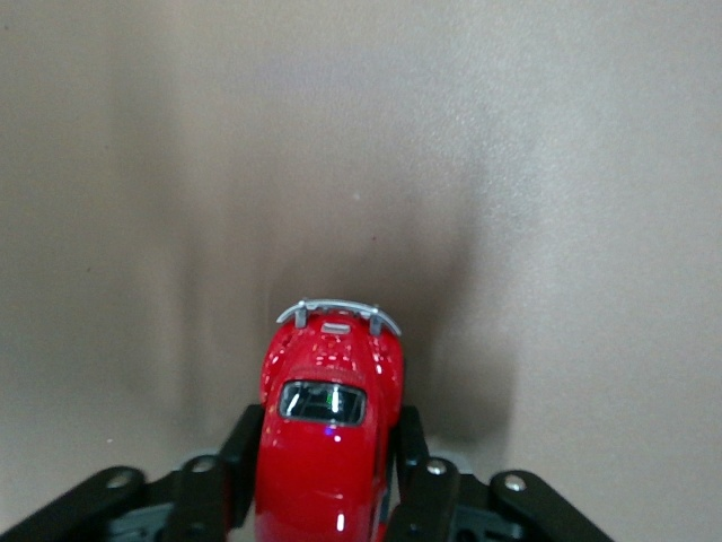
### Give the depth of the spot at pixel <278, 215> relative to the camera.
Maybe 5.7in.

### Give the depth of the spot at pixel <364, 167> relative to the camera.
Maybe 5.5in.

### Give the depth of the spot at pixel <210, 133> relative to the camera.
Maybe 5.6in.

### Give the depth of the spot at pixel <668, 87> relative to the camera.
Maybe 5.0in.

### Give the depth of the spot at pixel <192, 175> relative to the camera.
Maybe 5.7in.

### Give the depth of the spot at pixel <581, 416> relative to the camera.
Maybe 5.8in.

